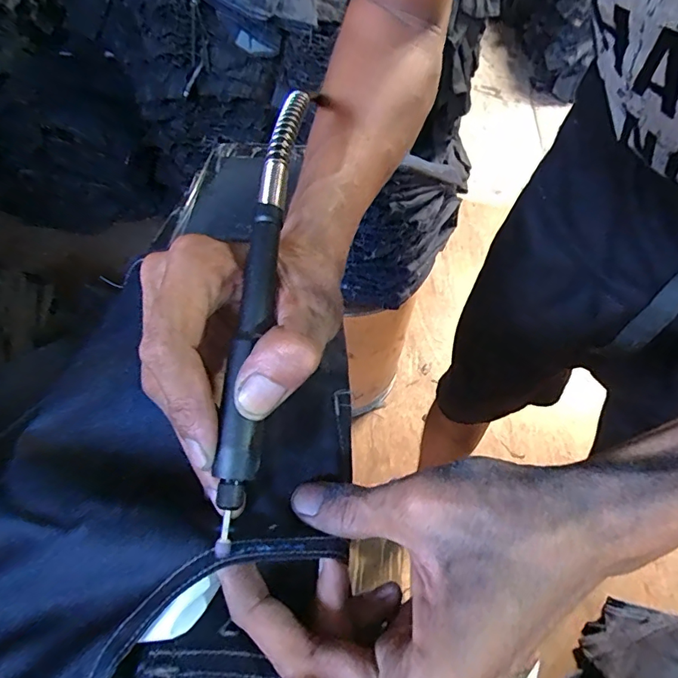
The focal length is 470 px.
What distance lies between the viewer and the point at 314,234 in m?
0.26

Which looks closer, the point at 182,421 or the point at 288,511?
the point at 182,421

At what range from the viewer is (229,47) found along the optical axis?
4.071 ft

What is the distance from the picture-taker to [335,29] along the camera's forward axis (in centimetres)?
126.8

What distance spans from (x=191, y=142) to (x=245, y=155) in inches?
45.66

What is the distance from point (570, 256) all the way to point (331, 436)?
36.3 centimetres

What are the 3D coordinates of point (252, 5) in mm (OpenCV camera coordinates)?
(-213, -817, 1142)

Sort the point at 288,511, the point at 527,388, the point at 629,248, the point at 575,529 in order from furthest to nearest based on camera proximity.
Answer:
1. the point at 527,388
2. the point at 629,248
3. the point at 288,511
4. the point at 575,529

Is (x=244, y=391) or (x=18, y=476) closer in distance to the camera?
(x=244, y=391)

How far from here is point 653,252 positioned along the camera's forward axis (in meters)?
0.40

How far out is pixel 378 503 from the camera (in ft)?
0.60

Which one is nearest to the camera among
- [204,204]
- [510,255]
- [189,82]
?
[204,204]

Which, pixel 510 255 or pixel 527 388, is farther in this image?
pixel 527 388

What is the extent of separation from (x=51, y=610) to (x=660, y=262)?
0.47 meters

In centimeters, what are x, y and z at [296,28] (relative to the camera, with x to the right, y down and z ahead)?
(-11.3, -81.8, 122.8)

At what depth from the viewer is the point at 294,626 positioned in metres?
0.17

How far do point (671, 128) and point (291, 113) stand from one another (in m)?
0.20

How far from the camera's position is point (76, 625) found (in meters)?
0.18

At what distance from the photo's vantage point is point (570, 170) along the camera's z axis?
0.45 m

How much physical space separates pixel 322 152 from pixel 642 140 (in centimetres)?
19.7

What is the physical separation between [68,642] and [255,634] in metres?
0.07

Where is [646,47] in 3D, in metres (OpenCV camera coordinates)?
(0.144, -0.137, 0.219)

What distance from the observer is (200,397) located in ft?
0.58
